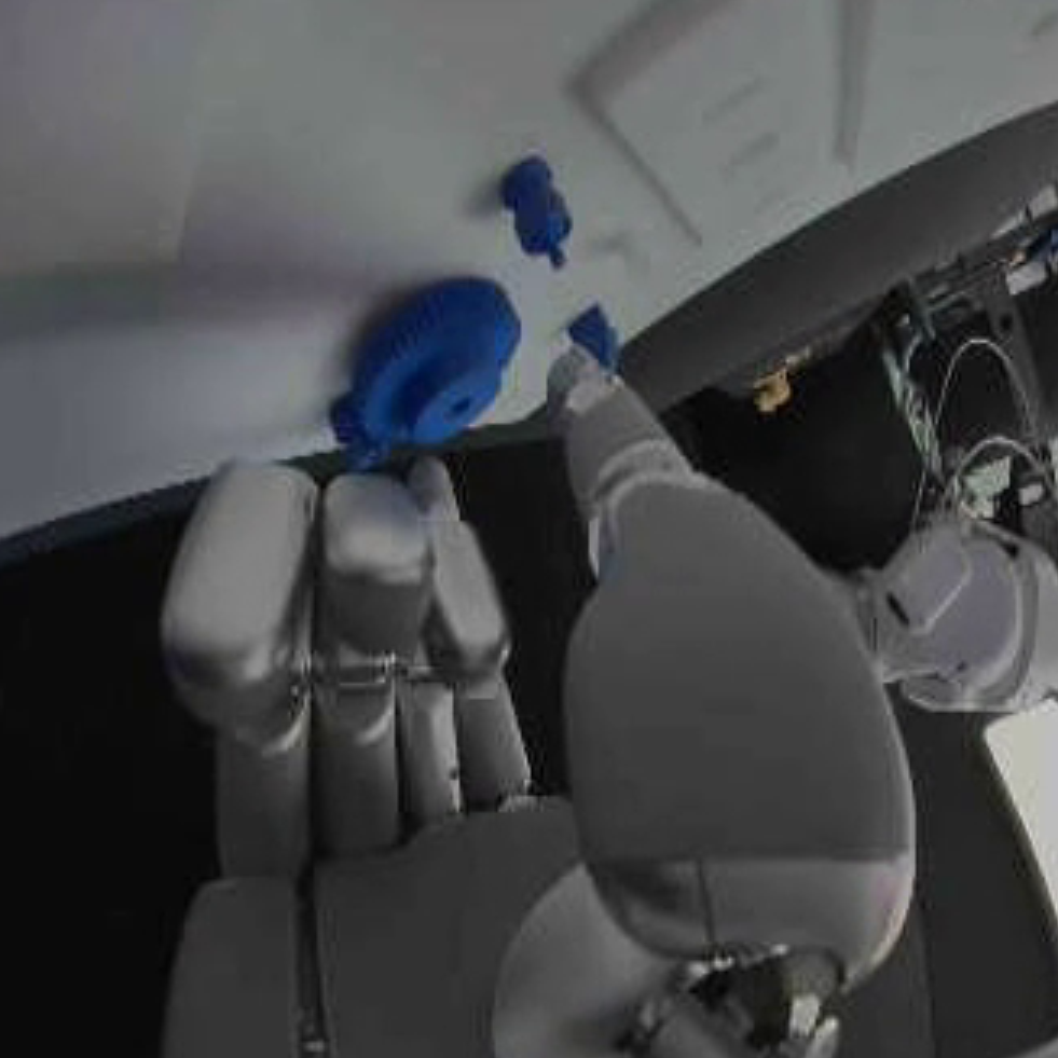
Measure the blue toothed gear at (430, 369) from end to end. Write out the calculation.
True span ≈ 7.3 cm
Edges: (349, 450), (505, 295)
Span in pixels = √((505 − 349)² + (450 − 295)²) = 220 px
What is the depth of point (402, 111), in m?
0.061
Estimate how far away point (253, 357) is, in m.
0.103
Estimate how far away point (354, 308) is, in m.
0.109
